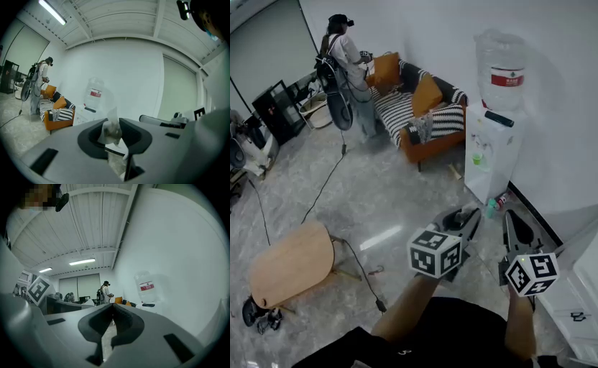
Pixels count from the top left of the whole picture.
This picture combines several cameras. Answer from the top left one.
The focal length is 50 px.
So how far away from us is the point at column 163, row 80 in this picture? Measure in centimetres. approx. 79.3 centimetres
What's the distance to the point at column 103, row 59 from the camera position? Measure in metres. approx. 1.150 metres
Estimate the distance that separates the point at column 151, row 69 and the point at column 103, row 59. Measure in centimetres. approx. 104.8 centimetres
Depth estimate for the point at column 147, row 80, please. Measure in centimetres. approx. 86.0 centimetres
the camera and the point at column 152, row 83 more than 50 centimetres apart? yep
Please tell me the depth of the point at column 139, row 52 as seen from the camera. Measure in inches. approx. 38.4 inches
